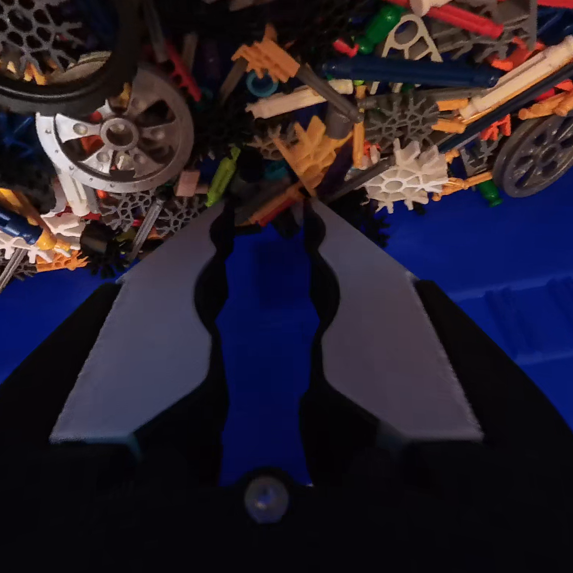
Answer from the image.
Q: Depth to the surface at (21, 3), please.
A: 6.8 centimeters
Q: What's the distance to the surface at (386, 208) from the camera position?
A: 16.5 centimeters
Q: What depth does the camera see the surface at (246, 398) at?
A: 14.3 centimeters
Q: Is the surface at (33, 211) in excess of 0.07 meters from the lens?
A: yes
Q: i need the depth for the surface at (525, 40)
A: 10.4 centimeters
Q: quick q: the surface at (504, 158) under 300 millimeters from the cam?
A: yes
